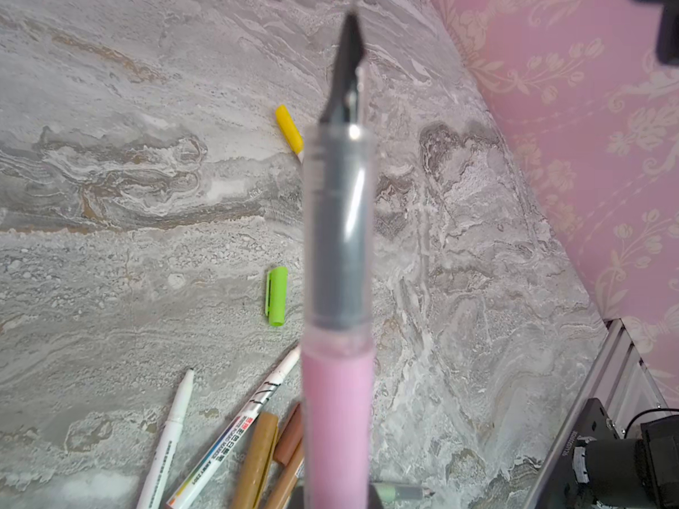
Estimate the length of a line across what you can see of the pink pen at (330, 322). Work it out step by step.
Physical size ≈ 1.0 cm
Edges: (305, 322), (371, 323)
Size in pixels = √((371 − 305)² + (323 − 322)²) = 66 px
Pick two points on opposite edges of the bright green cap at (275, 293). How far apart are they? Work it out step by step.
Physical size ≈ 4.3 cm
Edges: (274, 326), (277, 267)
Size in pixels = √((277 − 274)² + (326 − 267)²) = 59 px
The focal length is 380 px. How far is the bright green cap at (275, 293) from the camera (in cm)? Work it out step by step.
Distance = focal length × physical size ÷ size in pixels = 380 × 4.3 ÷ 59 = 27.7 cm
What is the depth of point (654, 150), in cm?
54.6
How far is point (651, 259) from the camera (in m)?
0.594
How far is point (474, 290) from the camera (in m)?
0.449
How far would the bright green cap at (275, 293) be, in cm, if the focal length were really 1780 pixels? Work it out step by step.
Distance = focal length × physical size ÷ size in pixels = 1780 × 4.3 ÷ 59 = 129.7 cm
